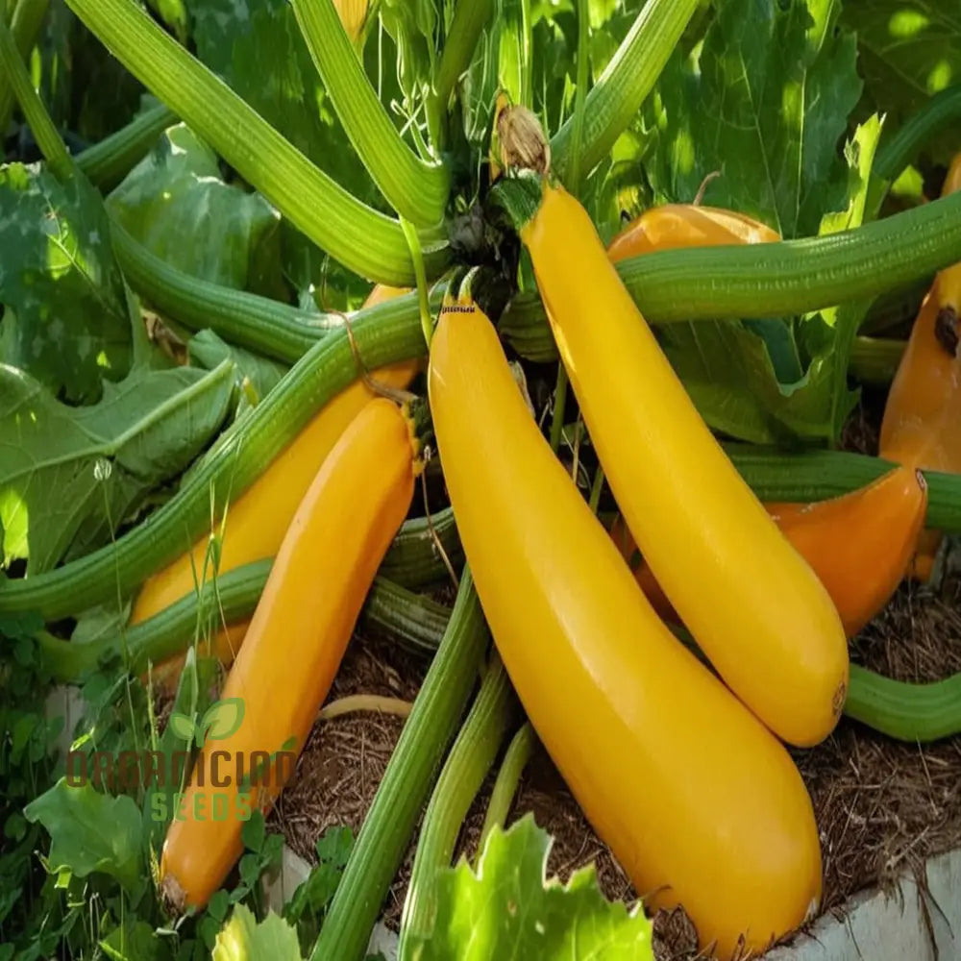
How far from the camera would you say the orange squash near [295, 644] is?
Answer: The orange squash near [295, 644] sits about 76.6 cm away.
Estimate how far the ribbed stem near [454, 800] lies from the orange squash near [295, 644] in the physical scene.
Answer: approx 8.9 cm
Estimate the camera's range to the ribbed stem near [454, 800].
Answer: About 72.6 cm.
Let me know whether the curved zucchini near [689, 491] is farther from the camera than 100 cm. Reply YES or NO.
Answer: NO
